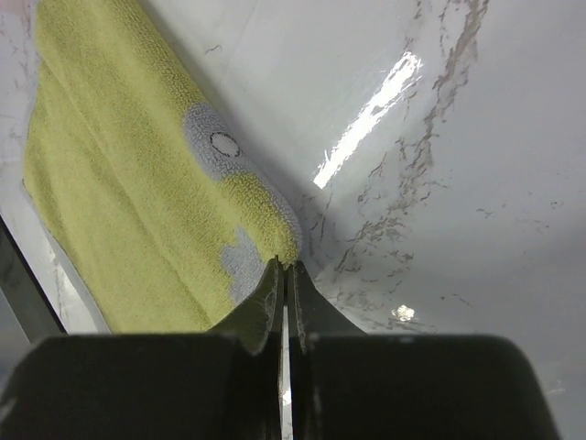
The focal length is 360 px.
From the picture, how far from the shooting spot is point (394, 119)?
0.407ft

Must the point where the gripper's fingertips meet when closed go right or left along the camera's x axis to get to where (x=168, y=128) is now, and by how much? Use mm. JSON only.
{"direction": "left", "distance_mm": 59}

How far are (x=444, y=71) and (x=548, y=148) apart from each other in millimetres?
38

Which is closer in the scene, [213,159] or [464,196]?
[464,196]

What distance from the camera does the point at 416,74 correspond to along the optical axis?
11.6 centimetres

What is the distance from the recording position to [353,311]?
154mm

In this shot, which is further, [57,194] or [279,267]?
[57,194]

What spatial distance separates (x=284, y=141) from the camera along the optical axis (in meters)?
0.154

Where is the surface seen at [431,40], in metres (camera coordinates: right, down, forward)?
(0.044, -0.056, 0.111)

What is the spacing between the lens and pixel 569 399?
0.112 meters

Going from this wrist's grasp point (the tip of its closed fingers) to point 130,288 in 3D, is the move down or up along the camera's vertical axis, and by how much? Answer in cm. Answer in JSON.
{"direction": "down", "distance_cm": 2.9}

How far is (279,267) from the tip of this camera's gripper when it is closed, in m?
0.012

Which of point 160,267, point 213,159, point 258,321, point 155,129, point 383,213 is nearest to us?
point 258,321

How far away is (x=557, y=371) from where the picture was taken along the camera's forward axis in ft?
0.369

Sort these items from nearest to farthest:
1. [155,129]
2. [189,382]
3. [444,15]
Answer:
[189,382] < [444,15] < [155,129]

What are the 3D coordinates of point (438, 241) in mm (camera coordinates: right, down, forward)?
(51, 7, 125)

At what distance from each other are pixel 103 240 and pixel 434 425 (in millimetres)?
287

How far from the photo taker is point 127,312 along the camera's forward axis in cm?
27.5

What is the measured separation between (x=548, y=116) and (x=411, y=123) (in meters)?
0.038

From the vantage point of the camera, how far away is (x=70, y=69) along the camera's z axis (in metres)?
0.227

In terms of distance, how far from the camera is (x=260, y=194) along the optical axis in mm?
150

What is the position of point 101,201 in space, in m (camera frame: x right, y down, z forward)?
(-0.138, -0.014, 0.259)

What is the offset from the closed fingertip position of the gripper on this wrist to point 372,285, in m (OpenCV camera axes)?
(0.035, 0.005, -0.004)

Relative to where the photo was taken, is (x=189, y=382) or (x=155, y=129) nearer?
(x=189, y=382)

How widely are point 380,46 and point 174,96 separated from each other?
9.8cm

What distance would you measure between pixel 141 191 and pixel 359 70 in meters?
0.147

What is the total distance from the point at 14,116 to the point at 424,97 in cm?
37.8
